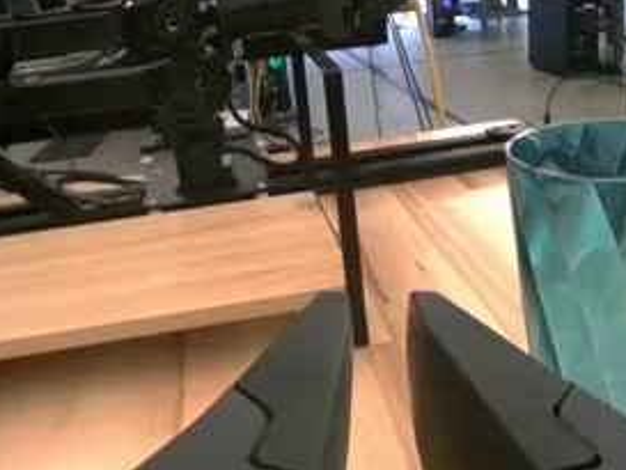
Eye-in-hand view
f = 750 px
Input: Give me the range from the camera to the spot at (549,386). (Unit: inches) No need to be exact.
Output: 3 inches, roughly.
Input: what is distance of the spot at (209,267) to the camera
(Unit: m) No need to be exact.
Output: Estimated at 0.51 metres.
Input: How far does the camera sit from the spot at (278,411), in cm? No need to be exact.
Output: Approximately 7 centimetres.
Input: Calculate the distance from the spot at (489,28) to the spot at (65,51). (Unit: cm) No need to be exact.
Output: Somewhere around 531 centimetres.
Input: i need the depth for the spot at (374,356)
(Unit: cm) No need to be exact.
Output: 47 centimetres or so.
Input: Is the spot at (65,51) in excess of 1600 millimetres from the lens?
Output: Nope
